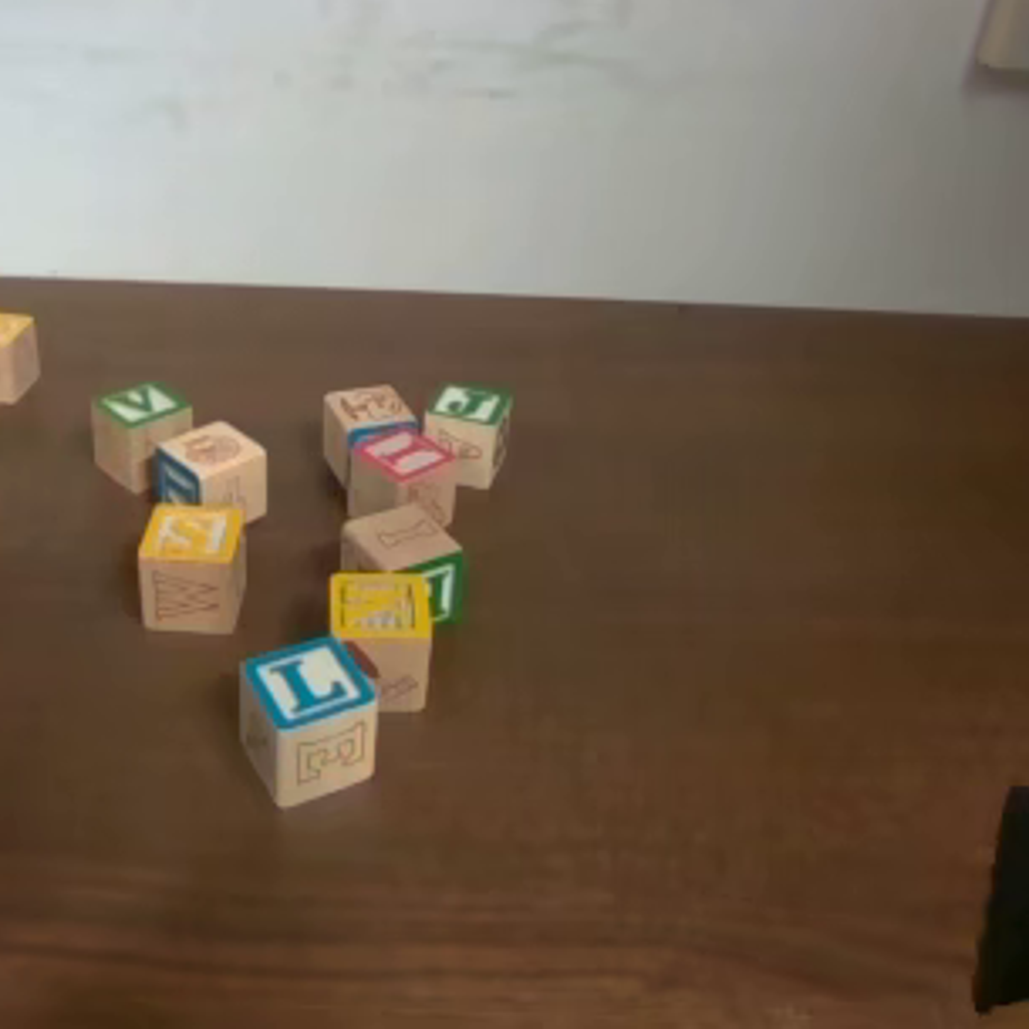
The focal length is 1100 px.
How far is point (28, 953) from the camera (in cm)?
26.3
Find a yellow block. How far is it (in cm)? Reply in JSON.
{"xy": [376, 602], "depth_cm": 33.8}
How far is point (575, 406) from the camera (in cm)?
52.3
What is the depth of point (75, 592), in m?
0.38
